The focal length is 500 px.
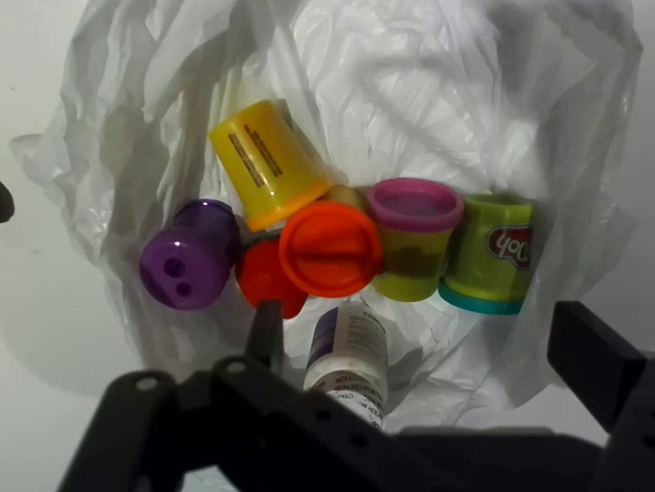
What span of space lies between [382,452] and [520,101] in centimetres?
22.9

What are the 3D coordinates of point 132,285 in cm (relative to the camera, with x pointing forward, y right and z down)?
(25.4, -9.9, 2.0)

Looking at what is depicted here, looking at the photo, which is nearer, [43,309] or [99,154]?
[99,154]

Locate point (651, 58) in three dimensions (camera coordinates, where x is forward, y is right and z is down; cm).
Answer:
(25.0, 16.1, -9.3)

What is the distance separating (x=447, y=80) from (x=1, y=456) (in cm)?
44.4

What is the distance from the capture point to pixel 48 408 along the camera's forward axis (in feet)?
1.254

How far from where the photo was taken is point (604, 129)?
0.741 feet

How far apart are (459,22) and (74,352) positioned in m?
0.328

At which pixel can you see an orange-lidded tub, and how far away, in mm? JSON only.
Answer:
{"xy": [331, 249], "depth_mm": 250}

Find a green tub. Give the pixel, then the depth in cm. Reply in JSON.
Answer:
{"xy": [486, 257], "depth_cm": 25.6}

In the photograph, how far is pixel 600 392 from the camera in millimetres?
132

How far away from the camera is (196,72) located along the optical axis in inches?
9.60

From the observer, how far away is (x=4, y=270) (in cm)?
33.4

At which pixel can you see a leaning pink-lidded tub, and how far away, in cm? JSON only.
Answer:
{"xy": [413, 252], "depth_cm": 25.5}

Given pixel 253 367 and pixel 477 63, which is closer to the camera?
pixel 253 367

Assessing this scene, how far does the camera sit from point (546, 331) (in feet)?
0.809

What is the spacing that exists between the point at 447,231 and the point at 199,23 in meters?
0.149

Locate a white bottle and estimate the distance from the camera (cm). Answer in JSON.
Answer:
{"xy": [357, 348], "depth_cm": 27.1}

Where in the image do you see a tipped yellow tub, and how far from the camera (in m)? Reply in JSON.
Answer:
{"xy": [264, 158], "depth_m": 0.246}

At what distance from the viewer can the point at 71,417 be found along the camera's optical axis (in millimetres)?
384

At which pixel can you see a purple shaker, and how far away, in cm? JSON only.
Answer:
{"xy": [186, 270], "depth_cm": 25.5}

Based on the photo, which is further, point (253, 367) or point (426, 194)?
point (426, 194)

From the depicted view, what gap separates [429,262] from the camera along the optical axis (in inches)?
10.27
